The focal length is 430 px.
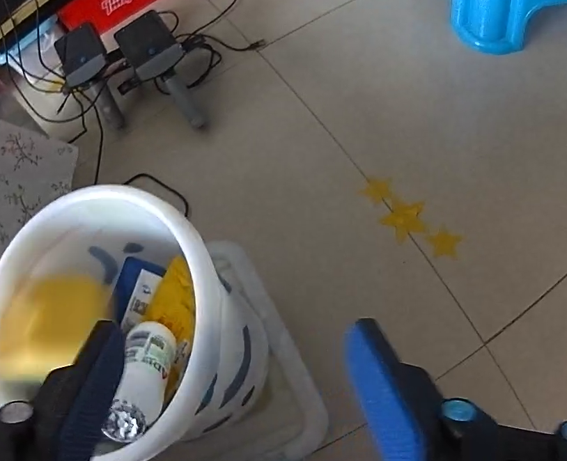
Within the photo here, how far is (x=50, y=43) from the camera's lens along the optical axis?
807 mm

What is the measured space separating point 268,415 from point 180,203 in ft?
1.21

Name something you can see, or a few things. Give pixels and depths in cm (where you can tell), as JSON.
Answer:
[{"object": "clear plastic box", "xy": [291, 425]}, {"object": "bin", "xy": [235, 355], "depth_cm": 28.4}, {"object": "sponge", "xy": [54, 320], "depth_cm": 27.5}, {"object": "bottle", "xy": [145, 376], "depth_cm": 23.9}]

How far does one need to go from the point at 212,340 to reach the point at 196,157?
48.9 cm

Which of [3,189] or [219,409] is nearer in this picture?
[219,409]

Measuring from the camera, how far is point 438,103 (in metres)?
0.60

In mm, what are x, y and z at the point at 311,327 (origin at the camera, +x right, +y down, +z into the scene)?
(35, 121, 525)

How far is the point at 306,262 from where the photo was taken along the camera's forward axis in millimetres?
559

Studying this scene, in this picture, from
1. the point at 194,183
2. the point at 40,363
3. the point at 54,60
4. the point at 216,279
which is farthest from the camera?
the point at 54,60

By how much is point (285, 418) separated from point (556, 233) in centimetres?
41.7

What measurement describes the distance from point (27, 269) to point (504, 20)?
732 mm

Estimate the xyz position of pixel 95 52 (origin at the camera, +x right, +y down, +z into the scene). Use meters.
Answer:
(-0.333, -0.323, 0.674)

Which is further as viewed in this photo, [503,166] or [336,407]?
[503,166]

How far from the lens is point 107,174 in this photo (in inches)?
27.45

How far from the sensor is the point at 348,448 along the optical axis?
1.504 feet

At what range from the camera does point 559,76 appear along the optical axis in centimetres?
57.3

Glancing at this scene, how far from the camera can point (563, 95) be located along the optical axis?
56.0cm

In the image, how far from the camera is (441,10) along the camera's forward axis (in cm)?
67.6
